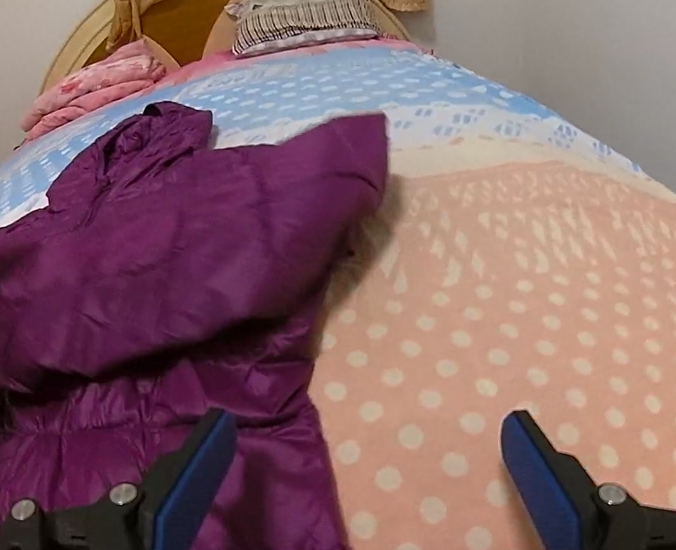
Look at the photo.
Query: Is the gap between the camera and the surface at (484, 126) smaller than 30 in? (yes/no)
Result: Yes
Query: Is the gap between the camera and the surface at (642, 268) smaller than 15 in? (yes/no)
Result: Yes
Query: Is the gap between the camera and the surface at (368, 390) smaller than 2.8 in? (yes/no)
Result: No
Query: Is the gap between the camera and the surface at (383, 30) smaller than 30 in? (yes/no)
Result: No
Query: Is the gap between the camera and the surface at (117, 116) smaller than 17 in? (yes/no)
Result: No
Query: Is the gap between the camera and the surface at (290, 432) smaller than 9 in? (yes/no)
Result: Yes
